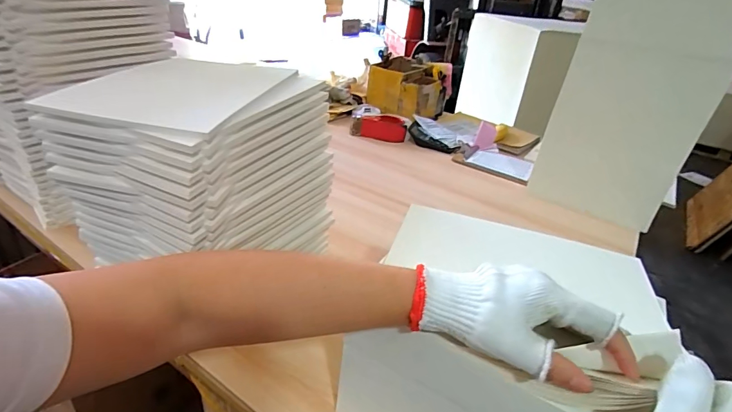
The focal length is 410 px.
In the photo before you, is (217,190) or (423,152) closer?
(217,190)

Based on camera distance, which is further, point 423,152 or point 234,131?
point 423,152

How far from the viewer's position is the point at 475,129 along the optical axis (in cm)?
129.5

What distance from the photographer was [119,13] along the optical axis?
64.6cm

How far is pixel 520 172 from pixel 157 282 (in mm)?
939

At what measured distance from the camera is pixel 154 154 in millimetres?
387

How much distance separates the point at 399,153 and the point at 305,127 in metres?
0.619

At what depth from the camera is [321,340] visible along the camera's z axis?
0.535 m

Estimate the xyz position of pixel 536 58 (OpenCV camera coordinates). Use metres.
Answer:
(0.794, -0.689, 1.911)

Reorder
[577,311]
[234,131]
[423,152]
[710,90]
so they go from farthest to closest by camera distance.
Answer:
[423,152]
[710,90]
[234,131]
[577,311]

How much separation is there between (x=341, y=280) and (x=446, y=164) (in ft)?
2.689

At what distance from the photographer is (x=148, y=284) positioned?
0.935 ft

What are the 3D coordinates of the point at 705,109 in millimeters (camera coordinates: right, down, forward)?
(624, -176, 752)

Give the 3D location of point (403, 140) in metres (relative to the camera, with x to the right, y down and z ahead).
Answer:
(0.109, -0.189, 1.188)

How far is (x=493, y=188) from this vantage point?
0.978 m

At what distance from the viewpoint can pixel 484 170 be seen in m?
1.057

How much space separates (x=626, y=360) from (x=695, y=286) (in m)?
2.277

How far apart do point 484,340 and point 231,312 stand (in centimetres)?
18.9

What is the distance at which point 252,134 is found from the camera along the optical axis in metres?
0.447

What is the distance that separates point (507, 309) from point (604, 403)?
0.089m

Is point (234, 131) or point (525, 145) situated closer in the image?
point (234, 131)

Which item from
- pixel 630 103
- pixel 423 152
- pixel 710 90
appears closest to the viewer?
pixel 710 90

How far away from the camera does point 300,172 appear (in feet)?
1.828
